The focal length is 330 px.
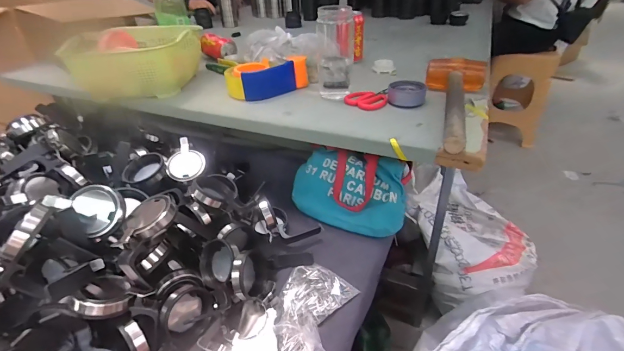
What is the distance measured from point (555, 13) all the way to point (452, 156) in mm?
1253

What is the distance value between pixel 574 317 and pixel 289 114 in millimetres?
569

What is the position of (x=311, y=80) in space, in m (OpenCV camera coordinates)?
(-0.002, -0.205, 0.711)

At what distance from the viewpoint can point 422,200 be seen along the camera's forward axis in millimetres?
916

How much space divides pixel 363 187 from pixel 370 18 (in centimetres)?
94.6

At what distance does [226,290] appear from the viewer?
1.549 feet

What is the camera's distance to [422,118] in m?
0.56

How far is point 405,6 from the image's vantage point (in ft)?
3.99

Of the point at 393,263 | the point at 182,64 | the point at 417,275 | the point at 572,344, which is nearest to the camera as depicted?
the point at 572,344

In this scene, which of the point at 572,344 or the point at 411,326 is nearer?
the point at 572,344

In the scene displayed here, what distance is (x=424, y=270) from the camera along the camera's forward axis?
0.86 metres

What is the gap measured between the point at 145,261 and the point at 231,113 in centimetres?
29.3

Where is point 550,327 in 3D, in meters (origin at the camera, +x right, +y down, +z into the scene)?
(0.368, 0.236, 0.508)

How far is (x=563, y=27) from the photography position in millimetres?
1276

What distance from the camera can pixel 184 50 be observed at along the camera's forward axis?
67.9 centimetres

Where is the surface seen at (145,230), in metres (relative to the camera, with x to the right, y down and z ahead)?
(-0.221, 0.073, 0.437)

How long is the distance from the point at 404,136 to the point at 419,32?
79.4 centimetres

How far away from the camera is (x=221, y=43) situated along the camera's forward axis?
86.2cm

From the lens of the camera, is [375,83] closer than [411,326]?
Yes

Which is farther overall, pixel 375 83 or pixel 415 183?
pixel 415 183

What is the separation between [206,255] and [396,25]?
110.3cm

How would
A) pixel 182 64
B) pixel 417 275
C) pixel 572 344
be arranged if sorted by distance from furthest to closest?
pixel 417 275 > pixel 182 64 > pixel 572 344

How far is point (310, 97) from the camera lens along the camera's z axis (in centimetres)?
66.0
